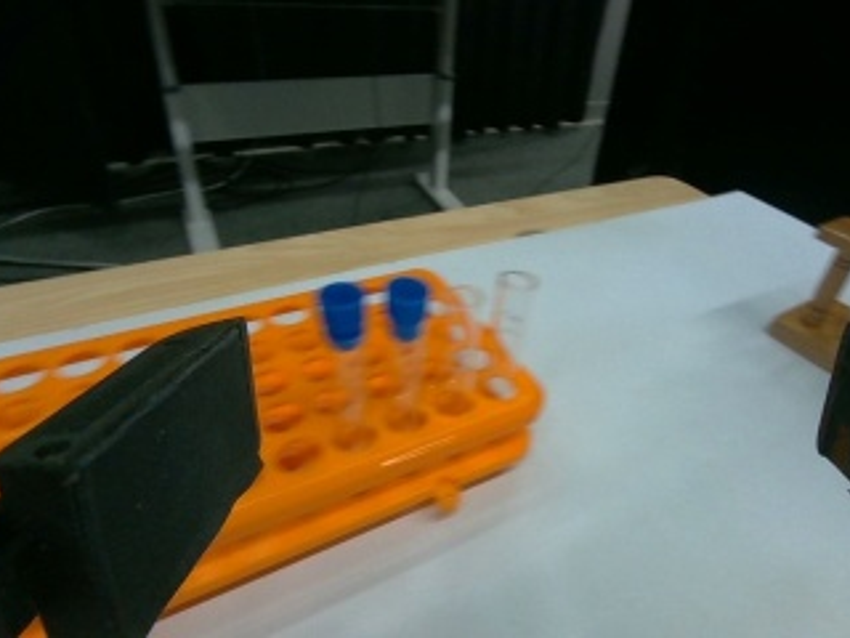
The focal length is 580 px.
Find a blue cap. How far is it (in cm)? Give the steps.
Position in the image: (341, 299)
Edges: (341, 283), (341, 346)
Apparent size = 346 - 283 = 63 px
Physical size ≈ 2.1 cm
Depth = focal length * physical size / apparent size = 580 * 2.1 / 63 = 19.3 cm
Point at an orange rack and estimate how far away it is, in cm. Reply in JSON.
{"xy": [336, 485], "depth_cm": 21.9}
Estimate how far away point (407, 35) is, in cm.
200.3
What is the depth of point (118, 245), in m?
1.542
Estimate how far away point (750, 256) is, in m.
0.496
